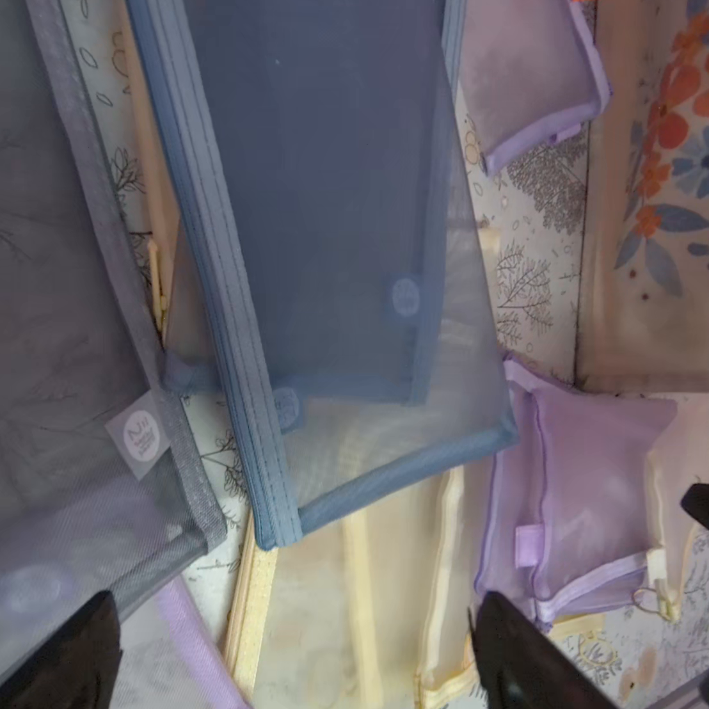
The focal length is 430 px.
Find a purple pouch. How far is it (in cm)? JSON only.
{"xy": [567, 536], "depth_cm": 26.2}
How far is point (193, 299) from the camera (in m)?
0.16
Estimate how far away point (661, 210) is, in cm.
25.8
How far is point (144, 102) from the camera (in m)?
0.15
